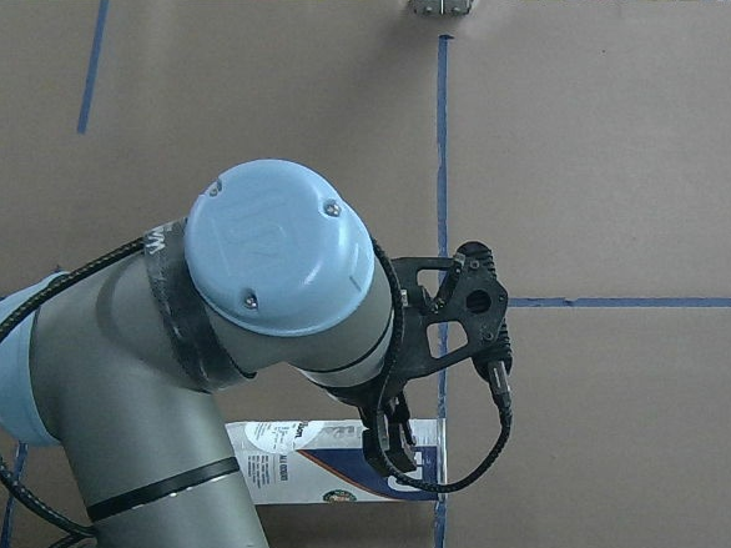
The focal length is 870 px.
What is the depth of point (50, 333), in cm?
40.0
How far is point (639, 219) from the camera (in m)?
0.94
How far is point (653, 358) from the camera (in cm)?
88.2
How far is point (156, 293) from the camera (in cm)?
39.8
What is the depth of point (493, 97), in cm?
98.6
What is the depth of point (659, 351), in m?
0.89
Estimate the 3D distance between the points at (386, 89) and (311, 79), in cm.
8.7
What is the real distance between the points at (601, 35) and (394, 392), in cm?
65.7
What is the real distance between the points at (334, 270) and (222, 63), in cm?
74.3
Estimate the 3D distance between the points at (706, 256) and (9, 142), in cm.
77.4
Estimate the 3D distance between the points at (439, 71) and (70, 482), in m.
0.60
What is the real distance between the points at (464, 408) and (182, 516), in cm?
47.6
